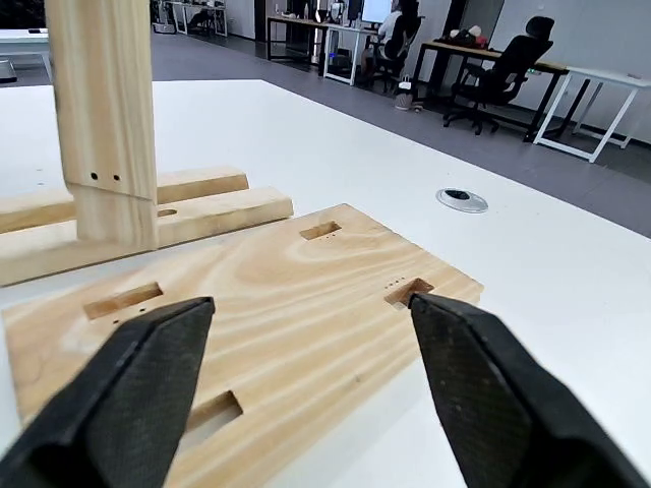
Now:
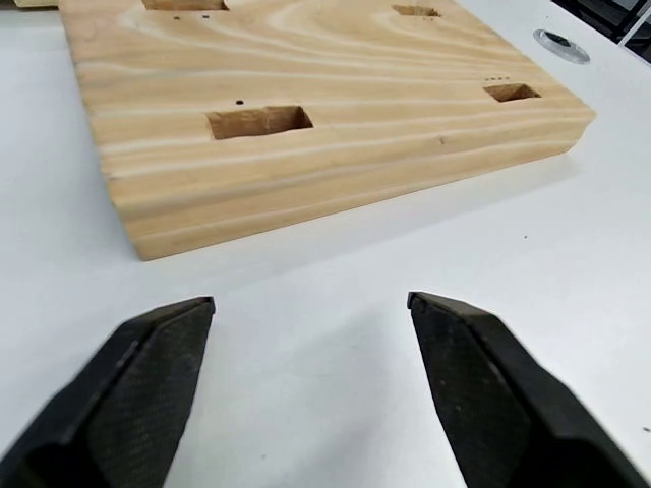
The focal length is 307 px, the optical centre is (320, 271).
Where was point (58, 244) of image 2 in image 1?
out of view
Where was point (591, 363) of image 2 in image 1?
out of view
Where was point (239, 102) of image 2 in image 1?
hidden
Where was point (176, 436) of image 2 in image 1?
on the gripper
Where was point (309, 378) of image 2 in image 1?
out of view
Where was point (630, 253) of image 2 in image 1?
hidden
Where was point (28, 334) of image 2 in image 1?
out of view
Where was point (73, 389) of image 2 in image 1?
on the gripper
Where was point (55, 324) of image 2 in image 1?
out of view
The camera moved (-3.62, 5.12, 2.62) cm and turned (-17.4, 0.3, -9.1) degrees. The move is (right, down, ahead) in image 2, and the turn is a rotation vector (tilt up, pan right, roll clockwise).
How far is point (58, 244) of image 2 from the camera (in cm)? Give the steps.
In image 1: out of view, so can't triangulate
Depth ~ 11.1 cm
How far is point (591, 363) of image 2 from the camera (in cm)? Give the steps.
In image 1: out of view, so can't triangulate
Depth ~ 12.4 cm
